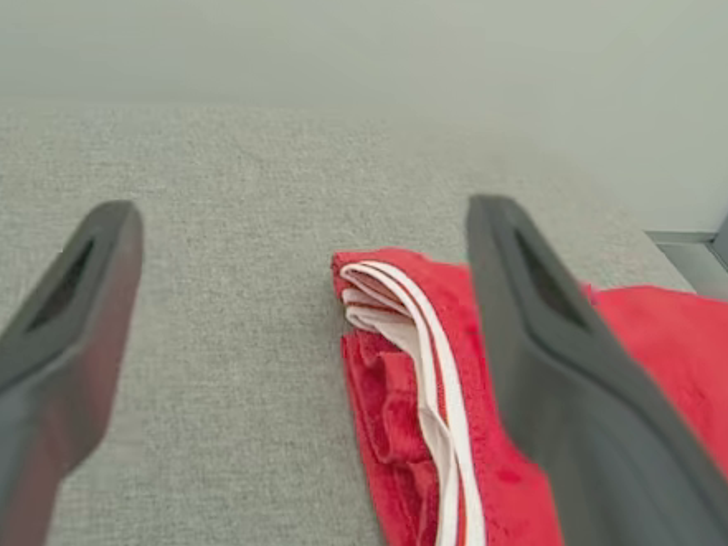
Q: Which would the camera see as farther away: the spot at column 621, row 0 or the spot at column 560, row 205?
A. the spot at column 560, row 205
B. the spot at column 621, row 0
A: B
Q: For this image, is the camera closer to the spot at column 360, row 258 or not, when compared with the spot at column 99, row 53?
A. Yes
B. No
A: A
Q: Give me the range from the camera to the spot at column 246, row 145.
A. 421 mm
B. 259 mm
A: A
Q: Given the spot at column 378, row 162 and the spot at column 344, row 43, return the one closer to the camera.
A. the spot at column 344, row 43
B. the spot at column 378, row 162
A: B
